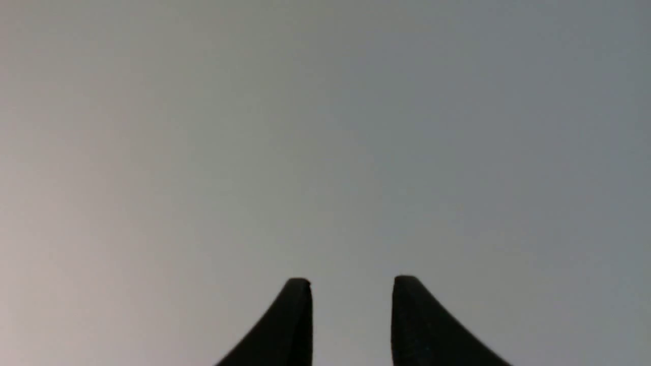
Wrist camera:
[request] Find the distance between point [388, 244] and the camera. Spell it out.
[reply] thirty-eight centimetres
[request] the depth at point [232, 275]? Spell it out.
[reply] thirty-eight centimetres
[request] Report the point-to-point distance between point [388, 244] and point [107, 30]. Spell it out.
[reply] twenty-eight centimetres
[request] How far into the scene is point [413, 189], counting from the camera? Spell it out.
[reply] thirty-seven centimetres
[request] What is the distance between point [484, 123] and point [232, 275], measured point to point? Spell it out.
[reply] twenty-four centimetres
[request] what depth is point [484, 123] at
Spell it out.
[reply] thirty-seven centimetres
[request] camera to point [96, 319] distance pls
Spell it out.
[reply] thirty-nine centimetres
